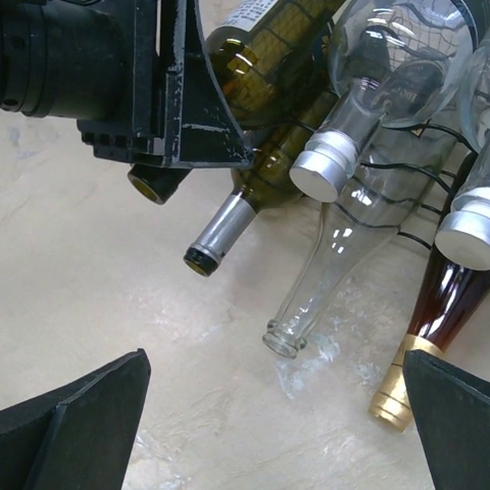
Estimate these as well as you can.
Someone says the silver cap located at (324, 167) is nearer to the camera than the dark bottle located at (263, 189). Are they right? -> yes
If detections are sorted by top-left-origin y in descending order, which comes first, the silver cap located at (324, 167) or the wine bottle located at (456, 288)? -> the wine bottle
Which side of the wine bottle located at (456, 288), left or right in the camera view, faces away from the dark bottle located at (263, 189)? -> right
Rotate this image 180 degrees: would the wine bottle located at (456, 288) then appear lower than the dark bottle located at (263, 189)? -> no
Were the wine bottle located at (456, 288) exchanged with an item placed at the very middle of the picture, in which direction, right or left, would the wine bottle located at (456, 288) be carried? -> left
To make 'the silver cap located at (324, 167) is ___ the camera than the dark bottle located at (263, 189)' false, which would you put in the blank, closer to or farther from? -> farther from
